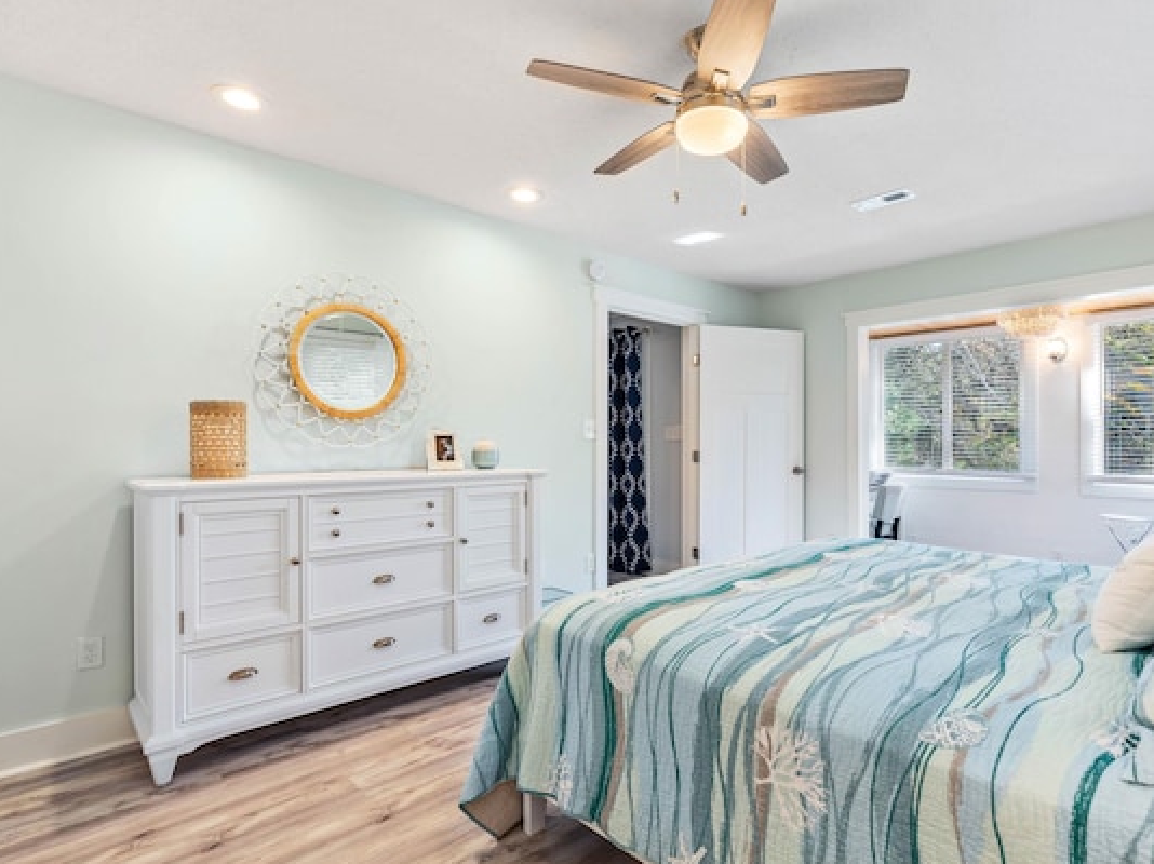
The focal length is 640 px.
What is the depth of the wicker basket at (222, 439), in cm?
238.7
